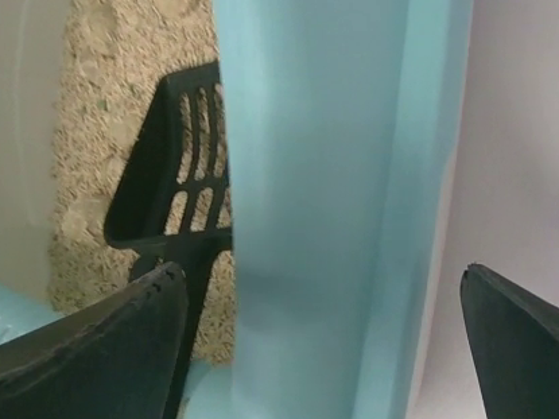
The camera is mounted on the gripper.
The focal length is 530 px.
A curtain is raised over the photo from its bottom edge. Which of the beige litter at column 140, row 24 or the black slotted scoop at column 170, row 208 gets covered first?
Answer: the black slotted scoop
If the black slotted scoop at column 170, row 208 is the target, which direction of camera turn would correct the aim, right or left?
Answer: left
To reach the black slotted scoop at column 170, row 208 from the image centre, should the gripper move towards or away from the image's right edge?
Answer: away from
